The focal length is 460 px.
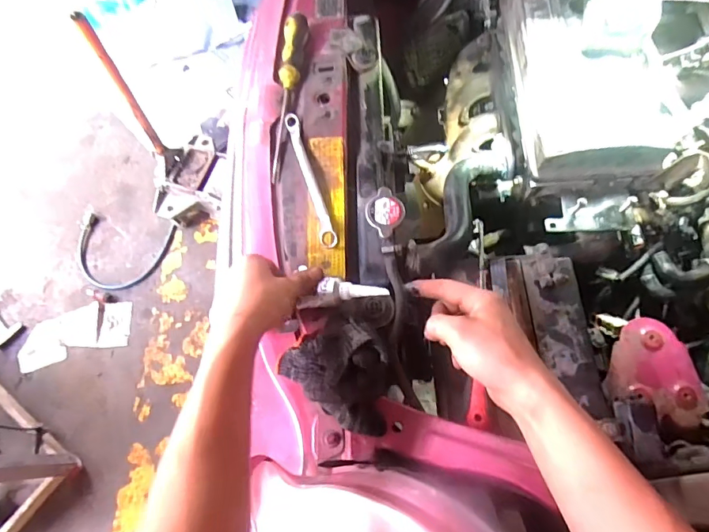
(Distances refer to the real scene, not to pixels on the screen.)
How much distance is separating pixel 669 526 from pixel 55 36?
7.803 feet

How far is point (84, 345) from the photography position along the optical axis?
135.9 cm

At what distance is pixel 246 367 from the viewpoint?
1.267ft

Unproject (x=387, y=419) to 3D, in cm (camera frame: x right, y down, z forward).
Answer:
(3.3, 15.5, 46.6)

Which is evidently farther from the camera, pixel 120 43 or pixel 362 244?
pixel 120 43

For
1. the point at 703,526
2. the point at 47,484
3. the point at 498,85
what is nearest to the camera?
the point at 703,526

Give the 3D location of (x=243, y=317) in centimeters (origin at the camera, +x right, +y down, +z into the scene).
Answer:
(-9.4, 4.3, 39.0)

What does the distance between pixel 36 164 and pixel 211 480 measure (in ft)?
6.227

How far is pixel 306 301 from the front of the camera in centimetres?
49.3

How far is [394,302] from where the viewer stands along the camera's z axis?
1.659 ft

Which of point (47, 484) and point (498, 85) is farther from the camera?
point (47, 484)

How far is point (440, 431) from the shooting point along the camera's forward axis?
17.77 inches

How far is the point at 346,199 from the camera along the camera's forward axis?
0.561 metres

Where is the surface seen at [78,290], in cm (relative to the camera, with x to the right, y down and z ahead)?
(-84.7, 7.6, 142.2)

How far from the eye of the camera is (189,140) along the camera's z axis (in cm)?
153.2

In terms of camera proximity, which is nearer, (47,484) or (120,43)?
(47,484)

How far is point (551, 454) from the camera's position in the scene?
1.086 ft

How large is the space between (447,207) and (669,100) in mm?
344

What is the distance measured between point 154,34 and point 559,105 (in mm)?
1654

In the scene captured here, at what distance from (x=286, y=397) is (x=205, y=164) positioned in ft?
3.653

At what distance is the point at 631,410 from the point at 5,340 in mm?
1582

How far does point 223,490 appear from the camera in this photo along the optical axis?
0.327 meters

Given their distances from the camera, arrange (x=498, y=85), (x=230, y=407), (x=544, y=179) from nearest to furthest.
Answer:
(x=230, y=407) → (x=544, y=179) → (x=498, y=85)
